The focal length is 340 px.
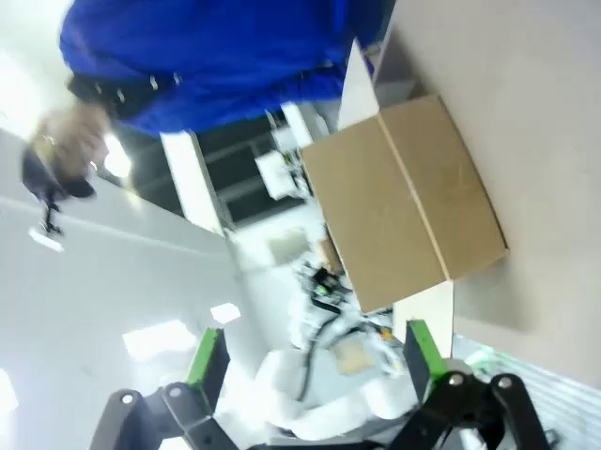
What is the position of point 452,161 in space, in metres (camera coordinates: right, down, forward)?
(0.205, -0.099, 0.423)

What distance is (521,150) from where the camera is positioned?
31.2cm

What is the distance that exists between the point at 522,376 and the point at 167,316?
303.4cm

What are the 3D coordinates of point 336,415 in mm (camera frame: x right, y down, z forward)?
(100, 521, 872)

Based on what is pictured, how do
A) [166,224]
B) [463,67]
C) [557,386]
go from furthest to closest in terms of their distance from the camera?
[166,224], [557,386], [463,67]

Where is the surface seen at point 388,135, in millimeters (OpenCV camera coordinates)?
(116, -133, 430)

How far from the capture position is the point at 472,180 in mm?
419

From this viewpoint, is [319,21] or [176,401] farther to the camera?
[319,21]

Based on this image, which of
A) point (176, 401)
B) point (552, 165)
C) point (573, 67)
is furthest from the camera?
point (552, 165)

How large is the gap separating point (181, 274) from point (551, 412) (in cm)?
370.5

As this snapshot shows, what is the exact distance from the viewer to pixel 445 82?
0.404 metres

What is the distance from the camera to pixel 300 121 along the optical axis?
6.341 feet

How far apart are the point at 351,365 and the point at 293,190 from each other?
106.48 inches

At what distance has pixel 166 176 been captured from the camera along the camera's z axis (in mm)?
5457

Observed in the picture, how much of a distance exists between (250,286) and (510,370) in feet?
17.249

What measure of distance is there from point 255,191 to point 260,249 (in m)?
1.108

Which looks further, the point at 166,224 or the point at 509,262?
the point at 166,224

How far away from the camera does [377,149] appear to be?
0.442 meters

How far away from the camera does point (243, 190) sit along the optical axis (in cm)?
619.7

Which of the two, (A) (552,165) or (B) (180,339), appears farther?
(B) (180,339)

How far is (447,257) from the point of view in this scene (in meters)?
0.406

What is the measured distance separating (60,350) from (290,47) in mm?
2129

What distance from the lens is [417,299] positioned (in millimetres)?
574
